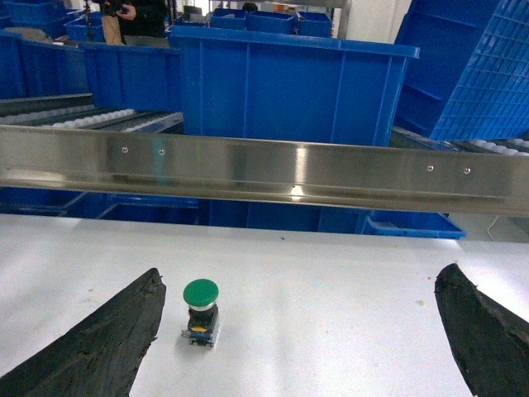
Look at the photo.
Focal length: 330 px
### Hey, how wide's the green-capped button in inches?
Roughly 1.5 in

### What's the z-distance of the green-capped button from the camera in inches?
Roughly 14.0 in

